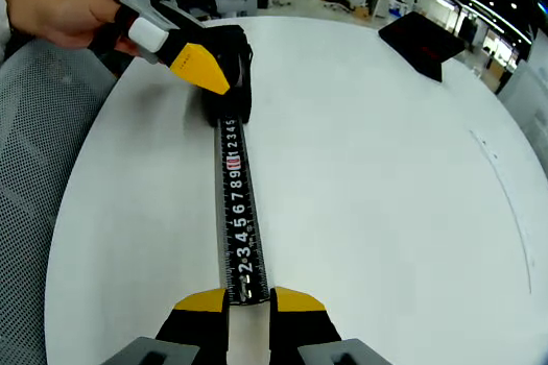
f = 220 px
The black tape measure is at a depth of 139mm.
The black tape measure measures 24mm across.
